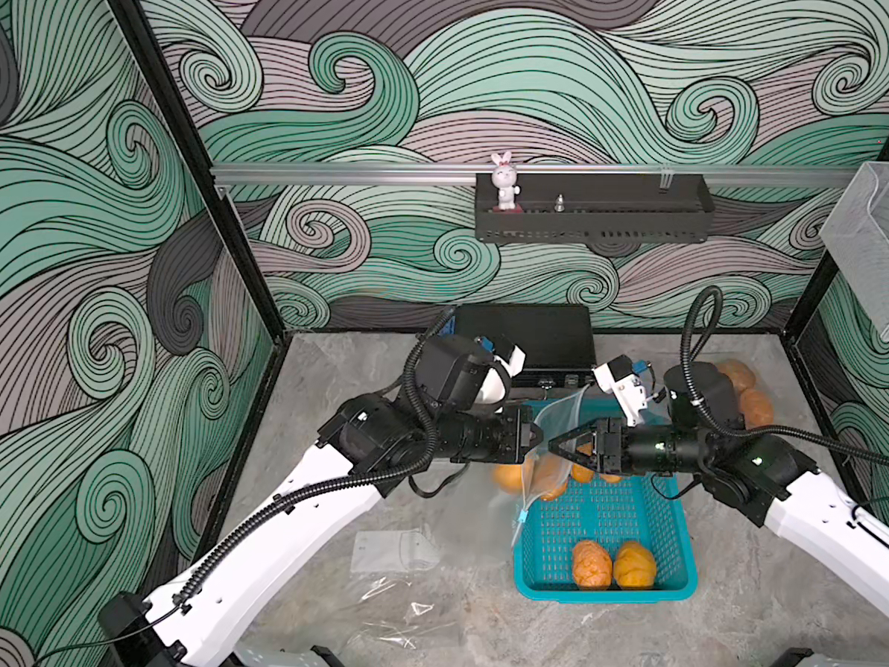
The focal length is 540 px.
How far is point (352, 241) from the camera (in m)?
1.111
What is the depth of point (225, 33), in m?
0.811
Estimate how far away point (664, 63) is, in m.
0.839
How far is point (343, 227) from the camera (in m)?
1.085
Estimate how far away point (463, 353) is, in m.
0.502
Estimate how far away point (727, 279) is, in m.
1.168
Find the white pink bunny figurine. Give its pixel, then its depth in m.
(504, 175), 0.905 m
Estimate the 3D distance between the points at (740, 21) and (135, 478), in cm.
113.6
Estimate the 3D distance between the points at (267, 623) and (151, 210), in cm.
67.2
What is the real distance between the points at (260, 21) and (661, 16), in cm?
59.6
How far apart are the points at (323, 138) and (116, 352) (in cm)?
48.1
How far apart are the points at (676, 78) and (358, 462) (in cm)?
79.5
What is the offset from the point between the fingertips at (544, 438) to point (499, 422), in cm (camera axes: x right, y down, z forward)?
-5.5, -2.7, -8.8
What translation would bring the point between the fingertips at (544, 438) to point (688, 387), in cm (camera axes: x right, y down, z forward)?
13.7, -6.8, -13.8
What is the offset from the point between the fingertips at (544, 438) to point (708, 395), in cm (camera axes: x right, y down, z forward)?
15.7, -6.0, -13.8
